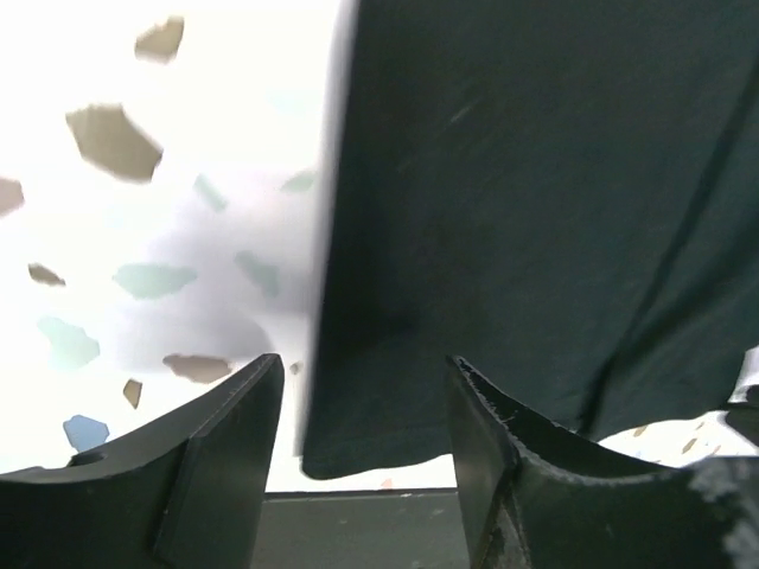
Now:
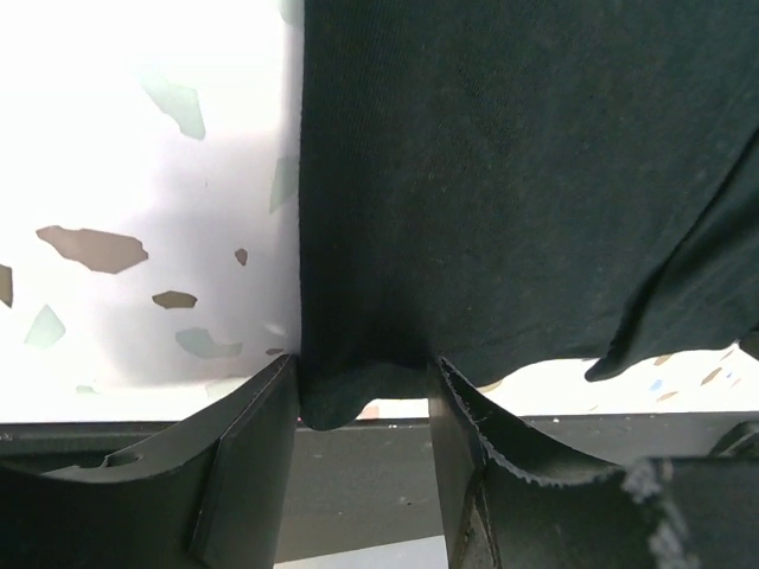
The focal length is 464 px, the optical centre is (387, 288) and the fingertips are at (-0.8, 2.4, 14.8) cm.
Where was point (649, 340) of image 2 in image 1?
[612, 416]
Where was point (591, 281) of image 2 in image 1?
[551, 368]
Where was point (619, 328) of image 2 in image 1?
[583, 406]
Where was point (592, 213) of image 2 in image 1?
[546, 316]
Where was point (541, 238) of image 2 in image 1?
[505, 335]
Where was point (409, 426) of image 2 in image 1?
[421, 494]
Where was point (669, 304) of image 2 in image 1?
[624, 385]
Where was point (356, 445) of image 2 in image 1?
[372, 512]
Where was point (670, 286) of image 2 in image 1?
[622, 370]
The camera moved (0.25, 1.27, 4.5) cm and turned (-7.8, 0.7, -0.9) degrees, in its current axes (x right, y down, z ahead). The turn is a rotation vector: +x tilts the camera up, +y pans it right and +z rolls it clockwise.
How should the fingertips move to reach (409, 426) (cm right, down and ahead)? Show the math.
Same point in image 1: (421, 494)
Lens distortion: small
Without the rotation = (421, 494) rotated by (7.8, -0.7, 0.9) degrees = (411, 423)
Parallax in y = 423 - 426 = -3 px, too small to triangulate
Estimated depth ≈ 19.4 cm
Right of the camera = (x - centre x) · depth / focal length = (409 - 387) · 19.4 / 464 = 0.9 cm
Down from the camera = (y - centre y) · depth / focal length = (426 - 288) · 19.4 / 464 = 5.8 cm
From the fingertips = (right, down, depth) - fingertips = (0.9, 5.8, 19.4) - (-0.8, 2.4, 14.8) = (1.7, 3.4, 4.6) cm
Between the fingers? no
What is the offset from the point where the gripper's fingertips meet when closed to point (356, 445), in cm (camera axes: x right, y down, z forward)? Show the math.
Same point in image 1: (372, 512)
Lens distortion: small, but there's too little parallax to triangulate reliably
Estimated depth ≈ 18.8 cm
Right of the camera = (x - centre x) · depth / focal length = (356 - 387) · 18.8 / 464 = -1.3 cm
Down from the camera = (y - centre y) · depth / focal length = (445 - 288) · 18.8 / 464 = 6.4 cm
From the fingertips = (right, down, depth) - fingertips = (-1.3, 6.4, 18.8) - (-0.8, 2.4, 14.8) = (-0.5, 4.0, 4.0) cm
Between the fingers? no
